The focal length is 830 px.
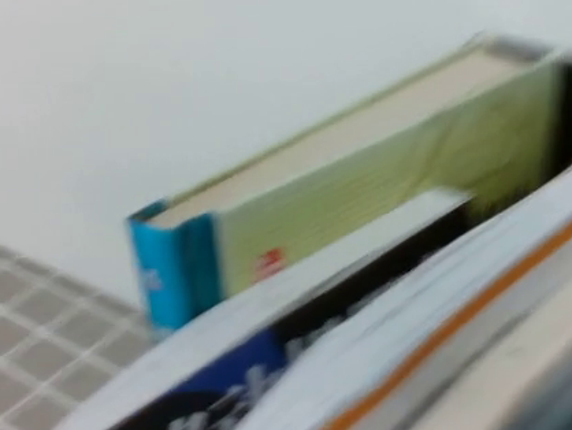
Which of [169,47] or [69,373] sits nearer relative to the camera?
[169,47]

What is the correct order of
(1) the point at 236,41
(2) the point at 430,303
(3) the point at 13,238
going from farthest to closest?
(3) the point at 13,238, (1) the point at 236,41, (2) the point at 430,303

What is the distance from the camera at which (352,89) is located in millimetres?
425

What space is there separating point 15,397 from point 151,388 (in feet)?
1.155

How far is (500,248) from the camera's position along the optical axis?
0.881ft

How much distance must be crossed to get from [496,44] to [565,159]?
0.064 metres

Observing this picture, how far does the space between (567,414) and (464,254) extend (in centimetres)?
6.2

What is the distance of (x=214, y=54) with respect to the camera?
1.502 feet

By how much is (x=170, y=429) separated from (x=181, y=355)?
2.3cm

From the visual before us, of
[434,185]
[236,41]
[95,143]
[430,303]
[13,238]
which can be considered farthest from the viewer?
[13,238]

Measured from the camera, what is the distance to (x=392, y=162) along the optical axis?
322 millimetres

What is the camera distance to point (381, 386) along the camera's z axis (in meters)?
0.223

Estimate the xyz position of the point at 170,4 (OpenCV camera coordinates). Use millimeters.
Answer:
(-62, -113, 455)

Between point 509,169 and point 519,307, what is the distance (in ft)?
0.420

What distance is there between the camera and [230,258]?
0.916ft

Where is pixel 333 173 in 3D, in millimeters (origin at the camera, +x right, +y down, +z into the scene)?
(17, -15, 301)

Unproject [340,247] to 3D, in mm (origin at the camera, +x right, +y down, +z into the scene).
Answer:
(20, 12, 304)

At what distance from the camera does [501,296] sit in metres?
0.258

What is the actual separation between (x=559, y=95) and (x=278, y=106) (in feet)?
0.485

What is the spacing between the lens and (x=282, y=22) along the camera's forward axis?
0.424 m

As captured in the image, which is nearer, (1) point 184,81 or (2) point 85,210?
(1) point 184,81

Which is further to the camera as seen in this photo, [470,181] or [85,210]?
[85,210]

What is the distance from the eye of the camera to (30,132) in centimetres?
58.7
